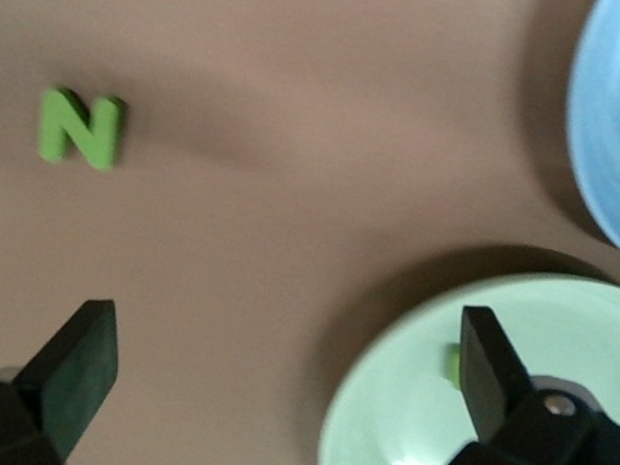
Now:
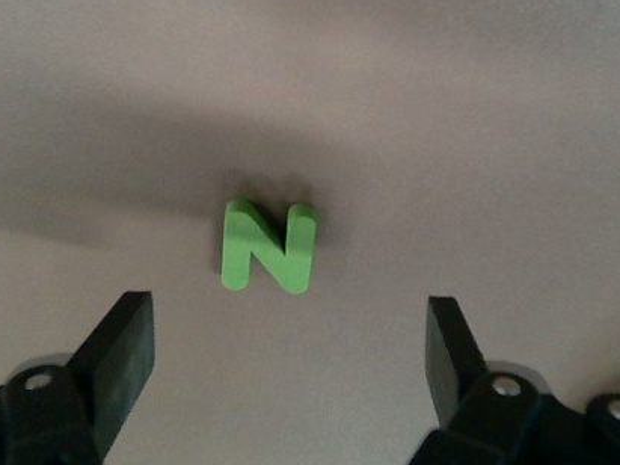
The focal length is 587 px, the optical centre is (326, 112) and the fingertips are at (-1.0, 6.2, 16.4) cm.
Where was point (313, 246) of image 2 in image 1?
[115, 130]
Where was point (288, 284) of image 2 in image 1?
[93, 160]
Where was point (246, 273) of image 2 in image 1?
[58, 147]
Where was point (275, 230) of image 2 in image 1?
[88, 116]
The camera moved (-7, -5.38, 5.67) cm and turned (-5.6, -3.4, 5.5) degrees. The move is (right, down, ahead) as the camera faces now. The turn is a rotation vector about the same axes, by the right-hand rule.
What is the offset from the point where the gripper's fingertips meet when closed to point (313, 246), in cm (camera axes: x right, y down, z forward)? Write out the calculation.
In image 1: (115, 130)
Lens distortion: small
Without the rotation = (115, 130) rotated by (5.6, 3.4, -5.5) degrees = (153, 91)
Parallax in x = 153 - 313 = -160 px
Pixels from centre = 153 - 326 = -173 px
Depth = (focal length * move right - pixels from centre * move ahead) / parallax = (587 * (-7) - (-173) * 5.67) / (-160) = (-4109 - (-980.91)) / (-160) = -3128.09 / (-160) = 19.6 cm
Right of the camera = (x - centre x) * depth / focal length = (313 - 326) * 19.6 / 587 = -0.4 cm
Down from the camera = (y - centre y) * depth / focal length = (246 - 112) * 19.6 / 587 = 4.5 cm
From the fingertips = (right, down, depth) - fingertips = (-0.4, 4.5, 19.6) - (-1.0, 6.2, 16.4) = (0.6, -1.7, 3.2) cm
Between the fingers? no
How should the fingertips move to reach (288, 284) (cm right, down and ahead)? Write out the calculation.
In image 1: (93, 160)
Lens distortion: small
Without the rotation = (93, 160) rotated by (5.6, 3.4, -5.5) degrees = (136, 122)
Parallax in y = 122 - 284 = -162 px
Pixels from centre = 122 - 112 = 10 px
Depth = (focal length * move down - pixels from centre * move ahead) / parallax = (587 * (-5.38) - 10 * 5.67) / (-162) = (-3158.06 - 56.7) / (-162) = -3214.76 / (-162) = 19.8 cm
Right of the camera = (x - centre x) * depth / focal length = (288 - 326) * 19.8 / 587 = -1.3 cm
Down from the camera = (y - centre y) * depth / focal length = (284 - 112) * 19.8 / 587 = 5.8 cm
From the fingertips = (right, down, depth) - fingertips = (-1.3, 5.8, 19.8) - (-1.0, 6.2, 16.4) = (-0.3, -0.4, 3.4) cm
Between the fingers? no
